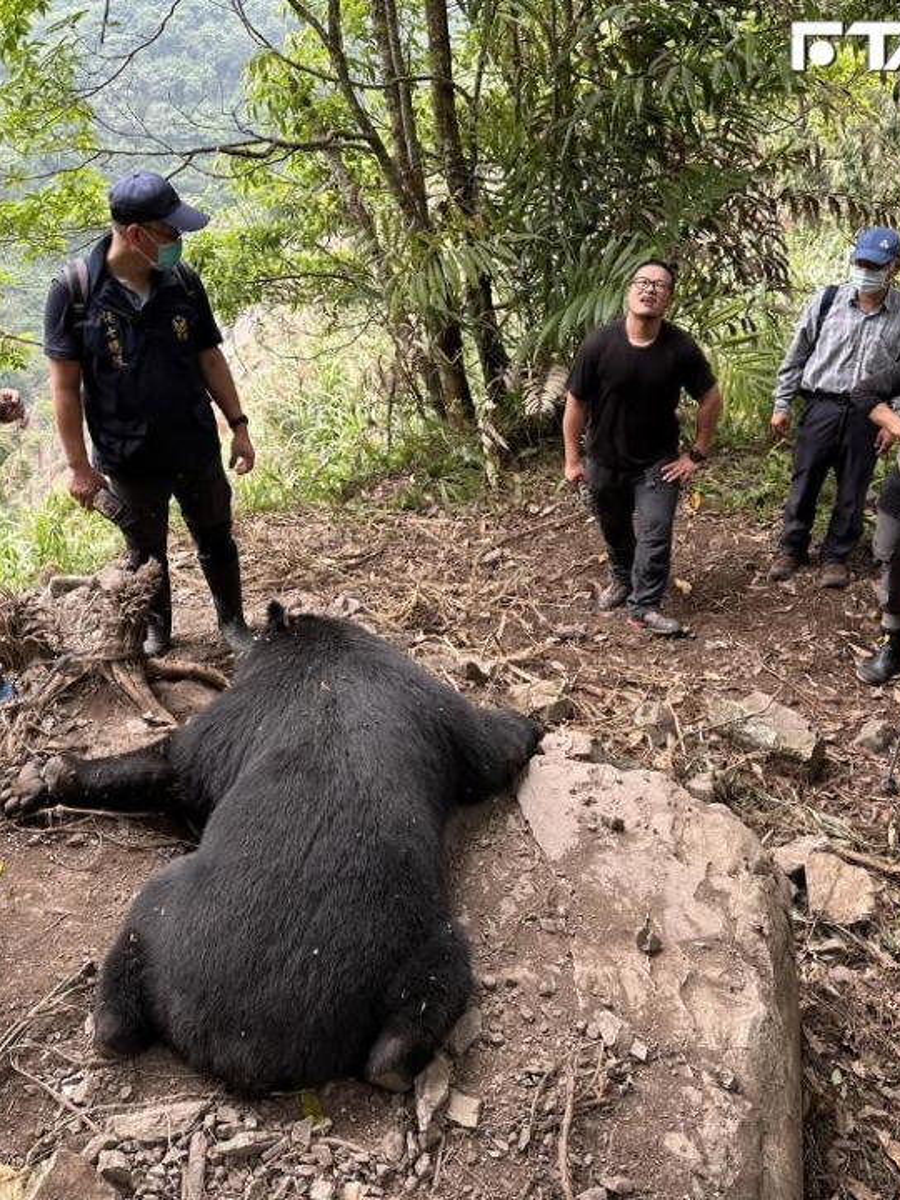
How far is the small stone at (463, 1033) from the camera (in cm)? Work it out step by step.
Opposite edges: (482, 1011), (447, 1052)
True size ≈ 13.5 cm
Size in pixels = √((482 - 447)² + (1052 - 1011)²) = 54 px
Focal length ≈ 910 px
Distance from the camera = focal length · true size / size in pixels = 910 · 13.5 / 54 = 227.5 cm
